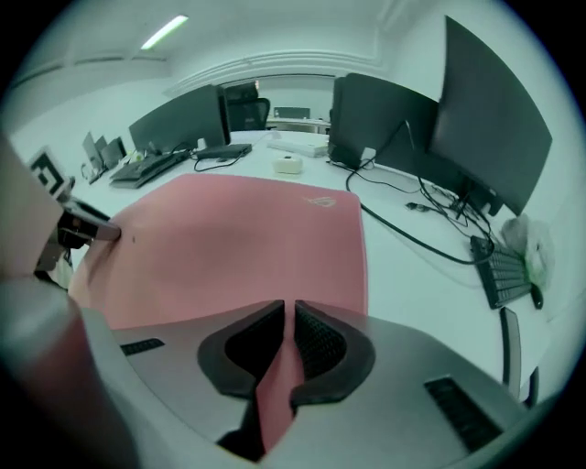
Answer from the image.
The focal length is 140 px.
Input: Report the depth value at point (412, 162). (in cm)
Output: 32.1cm
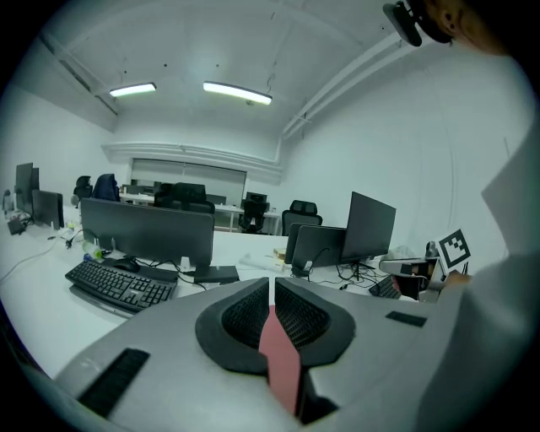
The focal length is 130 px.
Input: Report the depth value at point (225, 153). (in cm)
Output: 269.0cm
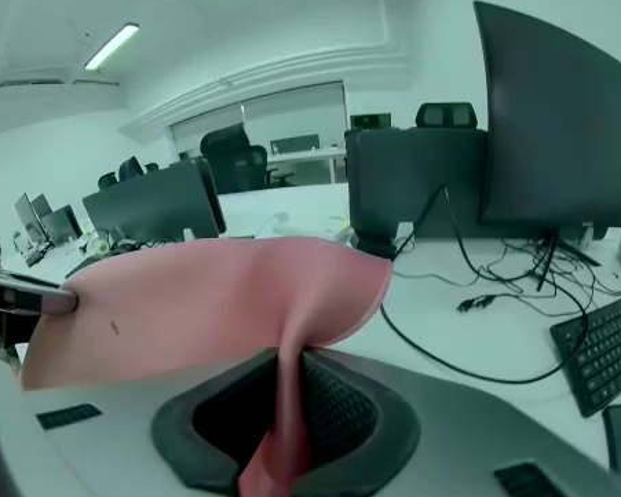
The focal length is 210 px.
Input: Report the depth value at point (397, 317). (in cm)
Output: 30.8cm
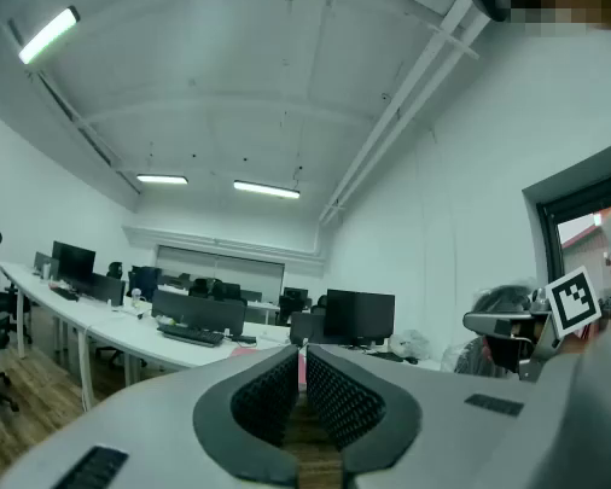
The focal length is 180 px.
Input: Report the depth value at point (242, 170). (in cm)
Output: 345.8cm
